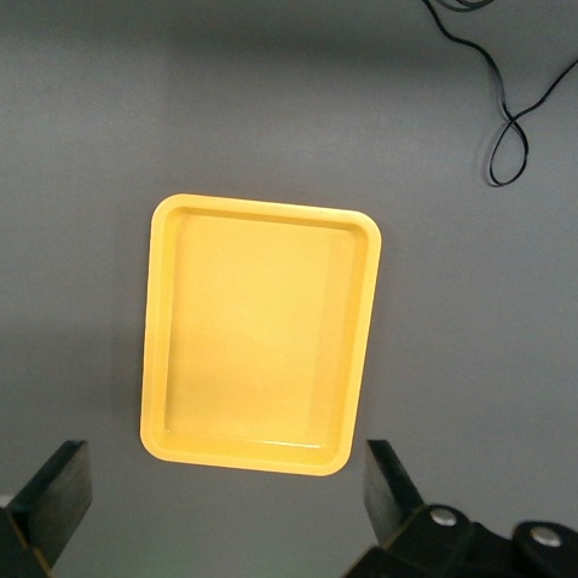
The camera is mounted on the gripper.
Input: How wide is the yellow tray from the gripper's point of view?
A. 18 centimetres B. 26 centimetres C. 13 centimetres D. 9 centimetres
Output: B.
